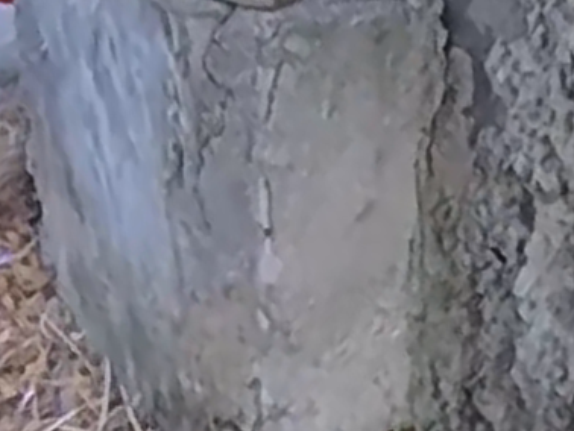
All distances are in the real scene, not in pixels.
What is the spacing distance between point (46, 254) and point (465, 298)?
77.4 centimetres

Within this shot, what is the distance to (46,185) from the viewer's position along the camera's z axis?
176.2 cm

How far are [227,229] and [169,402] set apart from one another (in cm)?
32.5

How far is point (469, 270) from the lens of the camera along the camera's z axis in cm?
127.7

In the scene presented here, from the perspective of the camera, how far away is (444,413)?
1.389m

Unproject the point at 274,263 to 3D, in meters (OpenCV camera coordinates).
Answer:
(-0.014, 0.052, 1.257)

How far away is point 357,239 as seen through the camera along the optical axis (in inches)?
50.70

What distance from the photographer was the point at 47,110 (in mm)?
1694

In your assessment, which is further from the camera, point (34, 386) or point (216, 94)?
point (34, 386)

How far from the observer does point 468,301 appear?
1.307 metres

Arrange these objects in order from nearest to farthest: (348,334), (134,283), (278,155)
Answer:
1. (278,155)
2. (348,334)
3. (134,283)

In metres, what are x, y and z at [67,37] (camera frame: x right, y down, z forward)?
(-0.280, -0.228, 1.483)

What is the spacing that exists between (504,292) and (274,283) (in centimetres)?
24.7

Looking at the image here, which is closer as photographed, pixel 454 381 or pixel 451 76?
pixel 451 76

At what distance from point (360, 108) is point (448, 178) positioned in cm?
13.6

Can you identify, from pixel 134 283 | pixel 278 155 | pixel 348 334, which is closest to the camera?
pixel 278 155

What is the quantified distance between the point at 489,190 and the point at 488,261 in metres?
0.079

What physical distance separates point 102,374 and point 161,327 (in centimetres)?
23.8

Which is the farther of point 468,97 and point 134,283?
point 134,283

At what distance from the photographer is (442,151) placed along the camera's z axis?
1.275m

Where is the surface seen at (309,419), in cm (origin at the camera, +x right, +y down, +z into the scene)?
(2.6, 23.9, 136.7)

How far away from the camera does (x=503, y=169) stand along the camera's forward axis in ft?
3.893

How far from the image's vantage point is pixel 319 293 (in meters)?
1.297
